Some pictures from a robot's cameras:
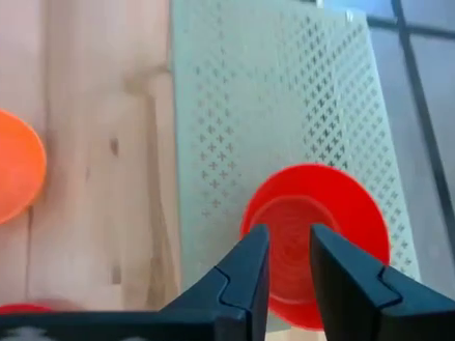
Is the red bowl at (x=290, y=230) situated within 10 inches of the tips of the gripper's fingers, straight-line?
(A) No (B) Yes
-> (B)
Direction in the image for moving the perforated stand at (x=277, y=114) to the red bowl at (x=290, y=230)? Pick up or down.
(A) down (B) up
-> (A)
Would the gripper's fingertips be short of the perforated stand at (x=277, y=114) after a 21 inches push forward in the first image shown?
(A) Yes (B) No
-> (B)
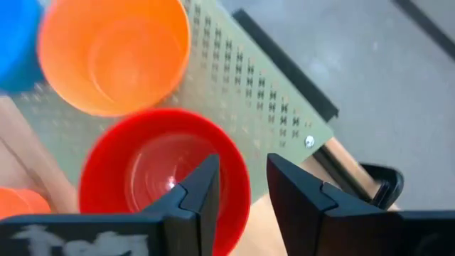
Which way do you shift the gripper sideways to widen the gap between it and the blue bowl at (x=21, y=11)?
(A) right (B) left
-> (A)
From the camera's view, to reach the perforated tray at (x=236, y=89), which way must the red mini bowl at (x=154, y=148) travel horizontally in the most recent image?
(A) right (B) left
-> (A)
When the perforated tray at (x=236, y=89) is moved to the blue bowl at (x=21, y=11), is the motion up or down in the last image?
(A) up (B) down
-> (A)
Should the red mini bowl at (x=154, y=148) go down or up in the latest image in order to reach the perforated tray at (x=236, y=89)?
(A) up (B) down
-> (A)
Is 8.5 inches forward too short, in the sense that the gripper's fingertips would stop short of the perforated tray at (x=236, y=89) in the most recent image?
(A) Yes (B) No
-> (B)
